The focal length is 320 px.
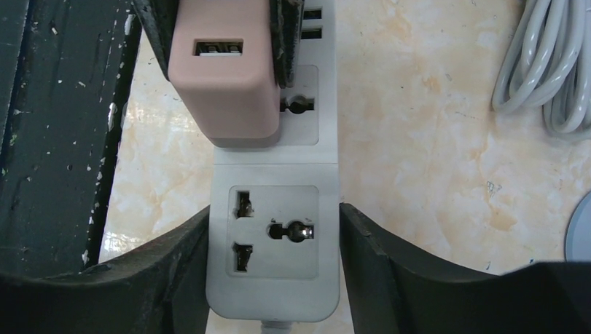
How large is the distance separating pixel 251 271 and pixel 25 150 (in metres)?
0.188

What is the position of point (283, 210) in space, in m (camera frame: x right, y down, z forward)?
(-0.004, 0.016, 0.115)

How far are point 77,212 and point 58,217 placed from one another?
1.2 cm

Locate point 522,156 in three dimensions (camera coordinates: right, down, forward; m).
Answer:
(0.169, -0.008, 0.235)

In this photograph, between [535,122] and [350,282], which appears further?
[535,122]

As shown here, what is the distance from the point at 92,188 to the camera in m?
0.205

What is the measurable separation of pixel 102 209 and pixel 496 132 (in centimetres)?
28.4

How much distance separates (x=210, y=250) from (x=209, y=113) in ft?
0.176

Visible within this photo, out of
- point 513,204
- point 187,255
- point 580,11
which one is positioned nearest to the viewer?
point 187,255

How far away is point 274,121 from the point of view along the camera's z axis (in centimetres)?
9.9

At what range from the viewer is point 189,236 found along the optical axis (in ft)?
0.330

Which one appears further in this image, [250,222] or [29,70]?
[29,70]

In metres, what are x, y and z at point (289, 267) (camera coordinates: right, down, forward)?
(-0.002, 0.036, 0.111)

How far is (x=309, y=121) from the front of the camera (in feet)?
0.400

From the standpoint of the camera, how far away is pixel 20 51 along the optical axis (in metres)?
0.199

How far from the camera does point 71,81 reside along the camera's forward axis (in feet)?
0.670

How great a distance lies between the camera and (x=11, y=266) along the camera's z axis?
0.645ft

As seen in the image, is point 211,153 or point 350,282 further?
point 211,153

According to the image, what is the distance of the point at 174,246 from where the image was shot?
90 millimetres

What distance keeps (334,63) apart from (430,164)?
135 millimetres

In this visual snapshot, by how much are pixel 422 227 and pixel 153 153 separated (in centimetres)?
19.5

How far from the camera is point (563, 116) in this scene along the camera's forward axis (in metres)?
0.212

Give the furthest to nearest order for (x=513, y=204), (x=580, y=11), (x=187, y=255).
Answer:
(x=513, y=204)
(x=580, y=11)
(x=187, y=255)
